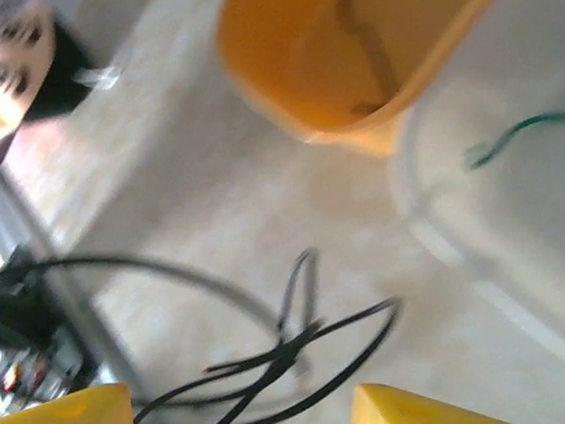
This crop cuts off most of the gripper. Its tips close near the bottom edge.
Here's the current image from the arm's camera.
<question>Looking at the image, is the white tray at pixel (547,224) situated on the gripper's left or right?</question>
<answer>Right</answer>
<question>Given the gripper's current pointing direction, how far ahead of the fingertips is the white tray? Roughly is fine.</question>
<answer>0.13 m</answer>
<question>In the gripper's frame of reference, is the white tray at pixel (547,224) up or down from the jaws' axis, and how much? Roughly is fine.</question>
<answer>Down 0.03 m</answer>
